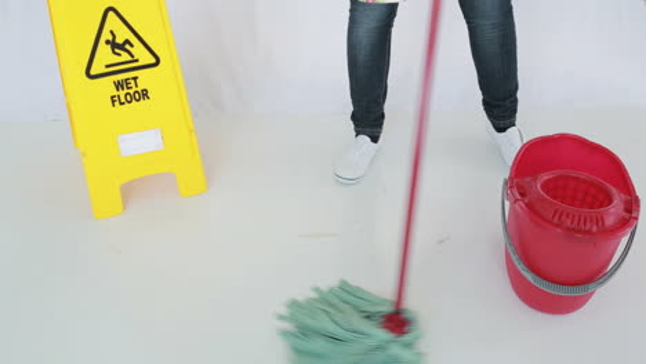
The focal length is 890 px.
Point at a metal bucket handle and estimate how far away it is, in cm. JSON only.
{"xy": [555, 286], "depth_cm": 181.8}
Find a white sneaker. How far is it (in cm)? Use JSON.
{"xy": [356, 160], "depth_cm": 231.8}
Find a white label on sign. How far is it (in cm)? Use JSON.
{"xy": [141, 142], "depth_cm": 215.7}
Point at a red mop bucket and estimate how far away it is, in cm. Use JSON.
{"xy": [566, 221], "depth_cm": 175.7}
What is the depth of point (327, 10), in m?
2.643
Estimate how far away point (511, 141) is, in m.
2.320
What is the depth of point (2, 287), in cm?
202.5
